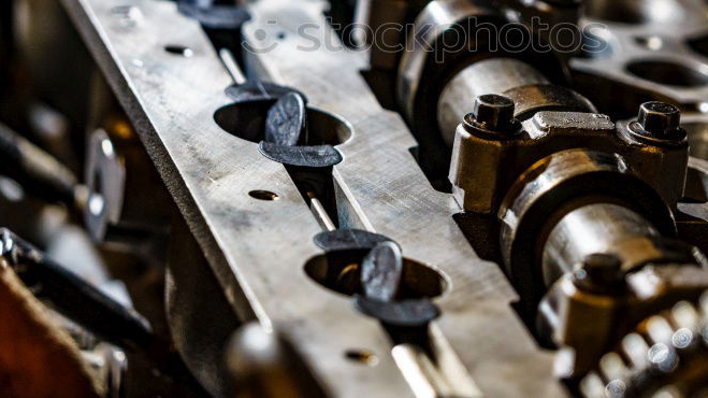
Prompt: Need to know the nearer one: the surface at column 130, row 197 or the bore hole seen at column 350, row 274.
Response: the bore hole seen at column 350, row 274

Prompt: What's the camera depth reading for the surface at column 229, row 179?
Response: 45.4 centimeters

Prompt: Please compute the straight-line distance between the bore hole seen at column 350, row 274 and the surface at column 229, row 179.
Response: 3.7 centimeters

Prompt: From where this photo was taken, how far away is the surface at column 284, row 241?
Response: 43.3 centimeters

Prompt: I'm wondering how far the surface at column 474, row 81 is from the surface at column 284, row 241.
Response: 6.7 centimeters

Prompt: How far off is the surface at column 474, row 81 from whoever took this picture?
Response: 47.7 centimeters

